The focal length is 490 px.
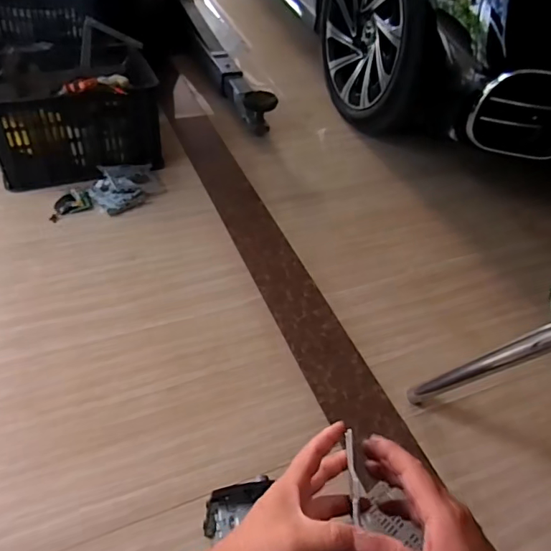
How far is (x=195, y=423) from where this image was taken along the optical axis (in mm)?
1012

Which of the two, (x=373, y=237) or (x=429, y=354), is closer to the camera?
(x=429, y=354)

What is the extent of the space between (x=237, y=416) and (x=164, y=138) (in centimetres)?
116.9

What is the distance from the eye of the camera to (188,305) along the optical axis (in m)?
1.21

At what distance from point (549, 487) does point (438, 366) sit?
1.020ft

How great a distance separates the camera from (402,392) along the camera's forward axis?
1087 millimetres

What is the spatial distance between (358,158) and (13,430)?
1.31 m

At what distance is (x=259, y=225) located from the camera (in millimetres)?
1466

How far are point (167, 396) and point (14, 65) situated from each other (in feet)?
3.38

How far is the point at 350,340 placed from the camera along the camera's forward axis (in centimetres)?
119.9

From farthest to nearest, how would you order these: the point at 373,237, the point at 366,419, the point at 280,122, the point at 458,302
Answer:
the point at 280,122 > the point at 373,237 > the point at 458,302 > the point at 366,419

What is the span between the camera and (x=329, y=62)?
1997mm

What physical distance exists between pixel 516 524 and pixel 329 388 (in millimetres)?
430

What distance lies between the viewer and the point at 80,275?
123.0 cm

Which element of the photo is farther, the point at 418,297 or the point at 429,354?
the point at 418,297

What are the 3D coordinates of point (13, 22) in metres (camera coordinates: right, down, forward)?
(-0.921, -0.891, 1.710)

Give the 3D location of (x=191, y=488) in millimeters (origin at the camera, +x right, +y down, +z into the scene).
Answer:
(-158, 403, 916)

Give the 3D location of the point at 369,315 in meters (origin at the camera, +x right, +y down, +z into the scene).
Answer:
(0.244, 0.104, 1.265)

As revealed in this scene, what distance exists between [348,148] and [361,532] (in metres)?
1.97

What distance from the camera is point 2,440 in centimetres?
93.9

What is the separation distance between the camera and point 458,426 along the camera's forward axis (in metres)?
1.03

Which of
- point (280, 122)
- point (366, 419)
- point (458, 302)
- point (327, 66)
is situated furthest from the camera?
point (280, 122)

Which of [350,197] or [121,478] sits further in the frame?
[350,197]
